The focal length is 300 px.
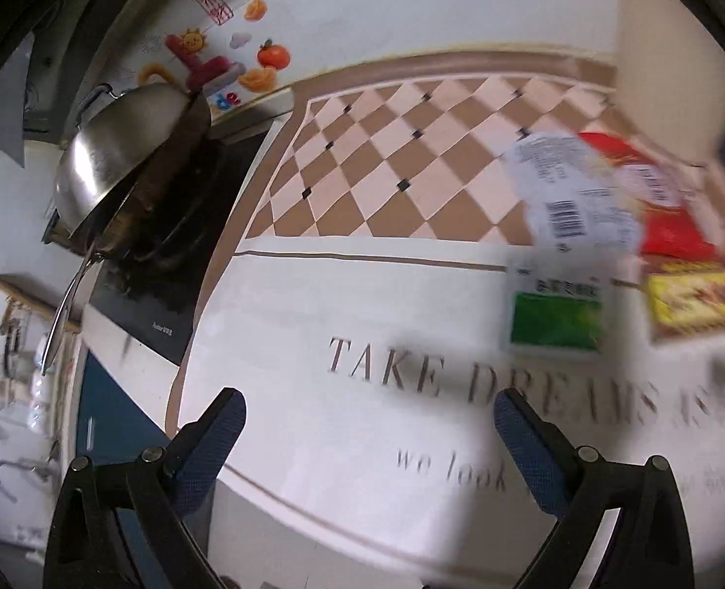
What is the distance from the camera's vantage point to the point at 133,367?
0.38 meters

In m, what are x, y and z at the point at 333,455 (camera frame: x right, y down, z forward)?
(-0.022, 0.118, 0.198)

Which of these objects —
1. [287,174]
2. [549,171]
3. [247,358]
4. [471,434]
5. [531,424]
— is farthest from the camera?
[287,174]

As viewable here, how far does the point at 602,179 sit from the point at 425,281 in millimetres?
191

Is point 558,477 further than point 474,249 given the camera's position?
No

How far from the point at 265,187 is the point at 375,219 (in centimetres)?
19.5

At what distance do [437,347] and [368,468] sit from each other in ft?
0.32

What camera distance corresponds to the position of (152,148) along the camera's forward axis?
0.856ft

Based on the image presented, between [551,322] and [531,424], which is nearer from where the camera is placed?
[531,424]

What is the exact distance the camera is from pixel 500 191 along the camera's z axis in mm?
229

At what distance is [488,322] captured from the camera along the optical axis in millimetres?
193

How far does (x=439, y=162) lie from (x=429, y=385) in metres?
0.21

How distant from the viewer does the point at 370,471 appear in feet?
0.60

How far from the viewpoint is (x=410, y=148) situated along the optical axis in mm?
293

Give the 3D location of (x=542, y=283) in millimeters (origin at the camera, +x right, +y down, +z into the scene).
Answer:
(127, -9, 186)

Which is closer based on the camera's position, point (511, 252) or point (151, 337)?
point (511, 252)

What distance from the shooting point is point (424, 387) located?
193 mm

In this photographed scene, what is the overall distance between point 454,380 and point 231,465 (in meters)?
0.21

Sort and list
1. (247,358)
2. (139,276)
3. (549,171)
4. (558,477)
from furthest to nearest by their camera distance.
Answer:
1. (139,276)
2. (247,358)
3. (549,171)
4. (558,477)

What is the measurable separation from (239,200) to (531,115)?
0.38m

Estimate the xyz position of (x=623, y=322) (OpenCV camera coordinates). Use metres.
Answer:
(0.179, 0.018, 0.148)

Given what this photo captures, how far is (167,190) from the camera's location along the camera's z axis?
1.019 ft

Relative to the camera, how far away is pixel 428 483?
0.17 meters
